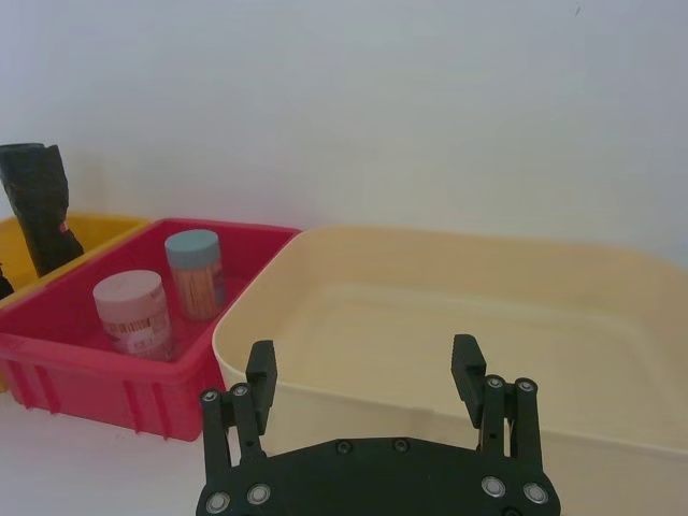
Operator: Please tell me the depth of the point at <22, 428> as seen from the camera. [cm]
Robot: 31.1cm
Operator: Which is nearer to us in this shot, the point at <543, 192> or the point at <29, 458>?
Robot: The point at <29, 458>
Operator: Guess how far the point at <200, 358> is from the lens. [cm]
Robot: 27.3cm
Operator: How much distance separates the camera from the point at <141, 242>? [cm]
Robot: 45.7cm
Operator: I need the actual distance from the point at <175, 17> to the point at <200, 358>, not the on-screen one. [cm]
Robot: 34.7cm
